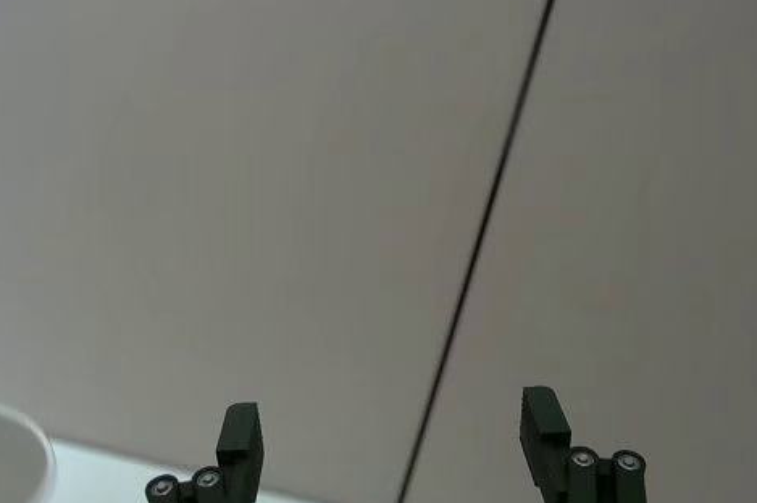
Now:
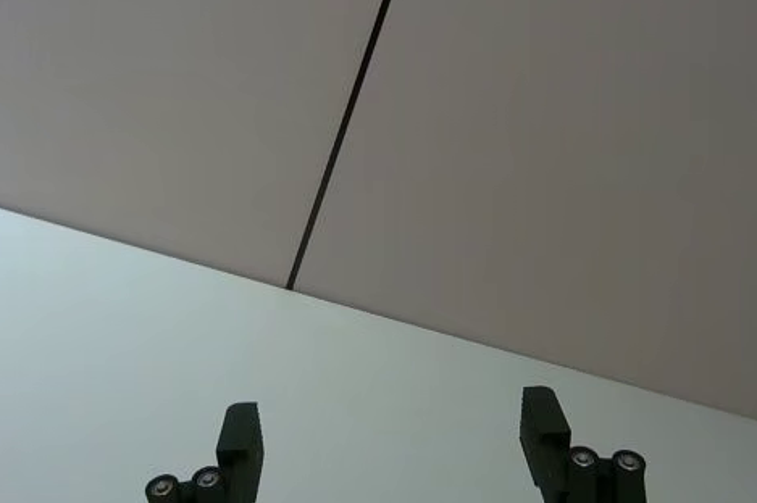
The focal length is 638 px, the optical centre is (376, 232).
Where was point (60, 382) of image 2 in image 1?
out of view
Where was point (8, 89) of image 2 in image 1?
[133, 350]
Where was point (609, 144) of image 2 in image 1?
[715, 371]
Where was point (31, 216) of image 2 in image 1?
[146, 462]
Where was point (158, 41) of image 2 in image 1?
[269, 303]
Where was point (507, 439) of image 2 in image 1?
out of view
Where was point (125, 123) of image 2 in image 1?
[236, 375]
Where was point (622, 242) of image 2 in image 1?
[743, 466]
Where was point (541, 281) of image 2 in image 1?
out of view
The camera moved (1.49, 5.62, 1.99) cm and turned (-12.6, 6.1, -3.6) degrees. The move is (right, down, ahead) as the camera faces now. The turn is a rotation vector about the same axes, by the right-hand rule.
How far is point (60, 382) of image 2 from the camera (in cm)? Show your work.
Match in image 1: out of view, so can't triangulate
Depth by eye ≈ 28.6 cm
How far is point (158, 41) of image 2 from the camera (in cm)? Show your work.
Match in image 1: (269, 303)
Lens distortion: small
With the camera's turn undone = (269, 303) rotated by (12.6, -6.1, 3.6) degrees = (197, 153)
Disparity in y = 153 - 41 = 112 px
Pixels from centre = 153 - 232 = -79 px
Depth = (focal length · move down - pixels from centre · move ahead) / disparity = (638 · 5.62 - (-79) · 1.99) / 112 = (3585.56 - (-157.21)) / 112 = 3742.77 / 112 = 33.4 cm
